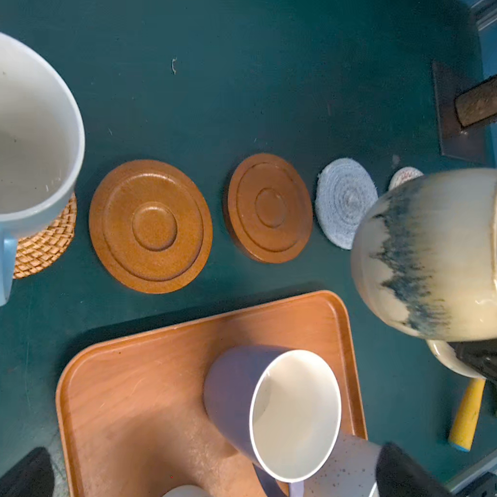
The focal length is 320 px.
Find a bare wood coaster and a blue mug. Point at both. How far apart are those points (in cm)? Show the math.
Bare wood coaster: at (149, 211), depth ≈ 27.6 cm
Blue mug: at (272, 396), depth ≈ 30.3 cm
Difference in the image plane ≈ 19.2 cm
Depth difference = 30.3 - 27.6 = 2.7 cm
Total distance = √(difference in the image plane² + depth difference²) = √(19.2² + 2.7²) = 19.4 cm
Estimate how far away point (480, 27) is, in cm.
57.3
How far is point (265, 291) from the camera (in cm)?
33.3
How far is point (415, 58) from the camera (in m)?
0.48
